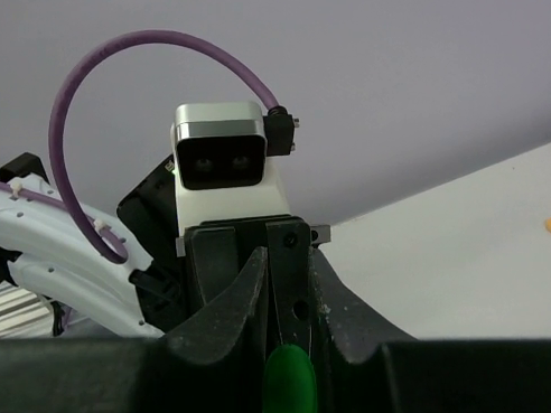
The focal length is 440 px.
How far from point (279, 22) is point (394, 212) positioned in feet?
1.16

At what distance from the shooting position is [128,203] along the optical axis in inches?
11.37

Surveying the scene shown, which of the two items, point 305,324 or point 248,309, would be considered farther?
point 305,324

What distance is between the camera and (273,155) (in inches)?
8.72

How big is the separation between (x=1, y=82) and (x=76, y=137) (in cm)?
11.0

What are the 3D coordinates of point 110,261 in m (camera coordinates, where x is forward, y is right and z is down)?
(0.354, -0.131, 0.044)

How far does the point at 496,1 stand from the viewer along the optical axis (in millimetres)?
665

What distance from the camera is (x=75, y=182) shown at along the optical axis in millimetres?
665

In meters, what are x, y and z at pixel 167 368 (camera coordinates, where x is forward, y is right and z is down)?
(0.040, -0.010, 0.015)

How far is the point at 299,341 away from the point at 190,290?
0.06 meters

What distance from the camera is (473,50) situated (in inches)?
27.60

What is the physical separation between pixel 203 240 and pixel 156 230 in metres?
0.10

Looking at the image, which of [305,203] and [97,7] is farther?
[305,203]

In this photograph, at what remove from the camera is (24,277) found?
17.69 inches

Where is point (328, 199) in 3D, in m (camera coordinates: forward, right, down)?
(0.790, 0.096, -0.012)

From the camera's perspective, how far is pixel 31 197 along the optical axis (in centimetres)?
40.4

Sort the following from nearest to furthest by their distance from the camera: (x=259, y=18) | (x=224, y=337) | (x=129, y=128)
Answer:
1. (x=224, y=337)
2. (x=259, y=18)
3. (x=129, y=128)

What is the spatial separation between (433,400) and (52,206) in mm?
432

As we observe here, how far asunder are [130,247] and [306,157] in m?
0.42

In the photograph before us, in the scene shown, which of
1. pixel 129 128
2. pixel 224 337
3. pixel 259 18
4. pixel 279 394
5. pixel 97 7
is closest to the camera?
pixel 224 337

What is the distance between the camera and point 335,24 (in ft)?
2.06

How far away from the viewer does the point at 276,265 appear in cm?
20.6
